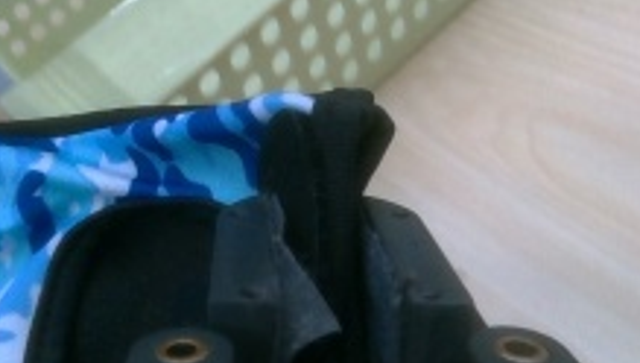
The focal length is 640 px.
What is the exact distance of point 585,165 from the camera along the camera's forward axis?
250 millimetres

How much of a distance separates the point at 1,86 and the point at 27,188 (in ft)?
0.527

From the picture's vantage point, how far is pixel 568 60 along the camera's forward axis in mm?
283

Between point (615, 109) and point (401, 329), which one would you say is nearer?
point (401, 329)

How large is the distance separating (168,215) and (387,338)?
0.127 ft

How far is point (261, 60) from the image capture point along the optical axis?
0.760 feet

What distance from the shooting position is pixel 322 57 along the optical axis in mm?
255

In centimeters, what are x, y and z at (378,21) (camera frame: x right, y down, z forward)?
(2.3, -6.5, 26.7)

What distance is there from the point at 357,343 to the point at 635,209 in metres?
0.184

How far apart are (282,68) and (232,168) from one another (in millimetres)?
156

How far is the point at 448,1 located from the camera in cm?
29.6

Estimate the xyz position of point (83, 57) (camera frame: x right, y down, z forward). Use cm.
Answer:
(-14.4, -7.5, 37.5)

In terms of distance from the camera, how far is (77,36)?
0.385 meters

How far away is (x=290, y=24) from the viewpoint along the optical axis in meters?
0.233

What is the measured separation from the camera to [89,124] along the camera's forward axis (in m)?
0.104

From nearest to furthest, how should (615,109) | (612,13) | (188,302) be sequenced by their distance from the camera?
1. (188,302)
2. (615,109)
3. (612,13)

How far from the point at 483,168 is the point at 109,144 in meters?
0.189

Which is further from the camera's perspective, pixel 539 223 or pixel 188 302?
pixel 539 223

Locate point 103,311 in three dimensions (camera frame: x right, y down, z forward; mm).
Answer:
(-32, 19, 91)

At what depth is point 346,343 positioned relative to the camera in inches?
3.26

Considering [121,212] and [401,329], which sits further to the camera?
[121,212]

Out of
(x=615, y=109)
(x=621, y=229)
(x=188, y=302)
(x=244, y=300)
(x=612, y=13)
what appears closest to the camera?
(x=244, y=300)
